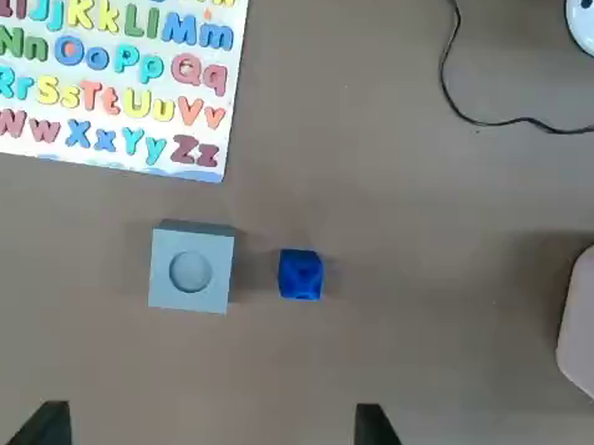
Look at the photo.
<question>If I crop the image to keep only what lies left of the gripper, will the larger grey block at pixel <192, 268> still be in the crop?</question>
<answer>Yes</answer>
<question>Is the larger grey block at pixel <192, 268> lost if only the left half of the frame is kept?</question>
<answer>No</answer>
